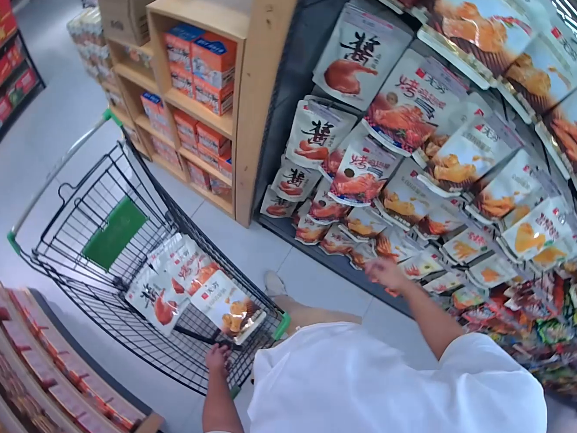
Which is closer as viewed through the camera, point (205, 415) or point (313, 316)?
point (205, 415)

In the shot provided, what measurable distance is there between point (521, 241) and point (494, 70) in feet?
1.736

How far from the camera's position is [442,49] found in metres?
0.338

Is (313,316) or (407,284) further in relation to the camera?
(313,316)

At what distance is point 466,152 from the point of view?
0.513 meters

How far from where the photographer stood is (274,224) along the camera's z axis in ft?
4.825

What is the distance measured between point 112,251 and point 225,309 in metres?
0.464

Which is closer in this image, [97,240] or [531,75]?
[531,75]

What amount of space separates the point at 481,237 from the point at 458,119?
1.687 feet

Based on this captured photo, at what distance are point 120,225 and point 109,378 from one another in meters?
0.845

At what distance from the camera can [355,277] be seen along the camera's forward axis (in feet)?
4.864

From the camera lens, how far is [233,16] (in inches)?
19.35

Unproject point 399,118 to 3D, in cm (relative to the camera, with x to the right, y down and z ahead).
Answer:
(25.6, -23.4, 56.4)

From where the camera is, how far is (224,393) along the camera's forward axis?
1.743 feet

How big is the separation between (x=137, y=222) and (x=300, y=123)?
2.166 ft

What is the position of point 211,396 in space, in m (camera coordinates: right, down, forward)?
(-0.191, 0.411, 0.502)

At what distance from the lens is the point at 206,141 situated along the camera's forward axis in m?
0.987

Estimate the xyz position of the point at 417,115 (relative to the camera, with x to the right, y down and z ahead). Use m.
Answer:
(0.295, -0.241, 0.543)

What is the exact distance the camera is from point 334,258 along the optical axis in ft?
4.763

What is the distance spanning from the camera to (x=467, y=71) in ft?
1.096

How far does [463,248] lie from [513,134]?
1.948 feet

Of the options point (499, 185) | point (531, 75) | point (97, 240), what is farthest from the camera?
point (97, 240)

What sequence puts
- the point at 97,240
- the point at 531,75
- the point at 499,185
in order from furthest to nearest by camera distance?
the point at 97,240 > the point at 499,185 > the point at 531,75
